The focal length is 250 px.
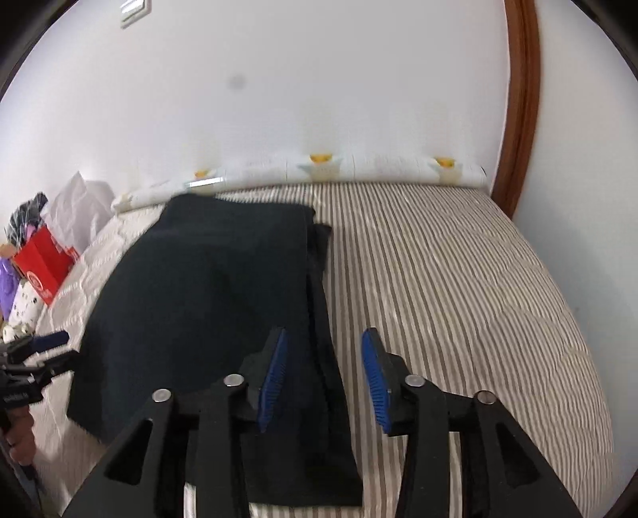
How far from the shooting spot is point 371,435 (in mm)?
154

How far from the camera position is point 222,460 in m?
0.043

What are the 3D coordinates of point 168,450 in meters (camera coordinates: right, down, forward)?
(-0.043, 0.051, 0.045)

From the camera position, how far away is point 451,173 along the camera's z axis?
435mm

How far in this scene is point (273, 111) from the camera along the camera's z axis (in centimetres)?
43.3

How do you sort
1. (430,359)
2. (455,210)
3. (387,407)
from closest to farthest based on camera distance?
(387,407) < (430,359) < (455,210)

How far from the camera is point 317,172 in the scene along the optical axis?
17.55 inches

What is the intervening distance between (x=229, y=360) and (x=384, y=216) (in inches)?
11.66

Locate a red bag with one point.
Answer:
(44, 267)

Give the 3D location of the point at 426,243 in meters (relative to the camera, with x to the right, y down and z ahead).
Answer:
(0.141, -0.035, 0.314)

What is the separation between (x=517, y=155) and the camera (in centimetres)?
39.2

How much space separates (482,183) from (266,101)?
503 mm

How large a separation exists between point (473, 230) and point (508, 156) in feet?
0.945

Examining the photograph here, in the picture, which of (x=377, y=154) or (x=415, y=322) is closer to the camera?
(x=415, y=322)

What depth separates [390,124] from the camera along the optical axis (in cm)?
43.5

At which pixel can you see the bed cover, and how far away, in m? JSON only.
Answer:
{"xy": [459, 299], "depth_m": 0.242}

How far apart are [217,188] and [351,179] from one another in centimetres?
26.8

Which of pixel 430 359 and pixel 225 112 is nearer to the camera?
pixel 430 359

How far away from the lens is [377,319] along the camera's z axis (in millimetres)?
234
